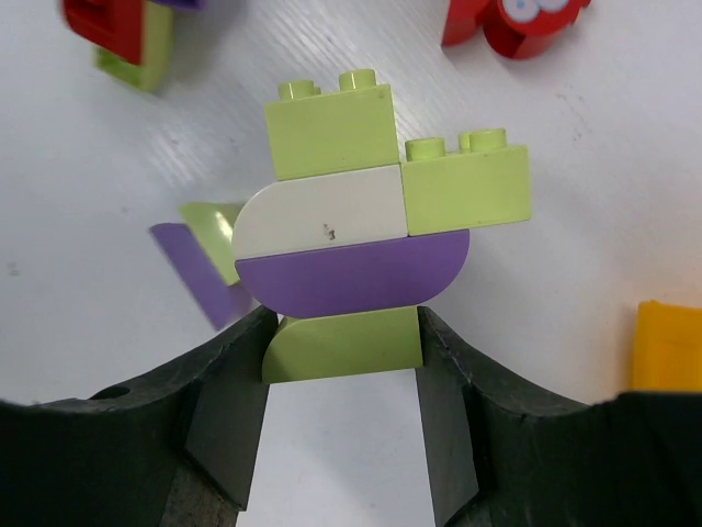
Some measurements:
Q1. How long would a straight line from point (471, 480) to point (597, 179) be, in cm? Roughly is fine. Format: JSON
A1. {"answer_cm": 20}

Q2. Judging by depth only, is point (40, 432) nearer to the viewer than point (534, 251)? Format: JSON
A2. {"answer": true}

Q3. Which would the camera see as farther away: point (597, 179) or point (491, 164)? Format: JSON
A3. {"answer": "point (597, 179)"}

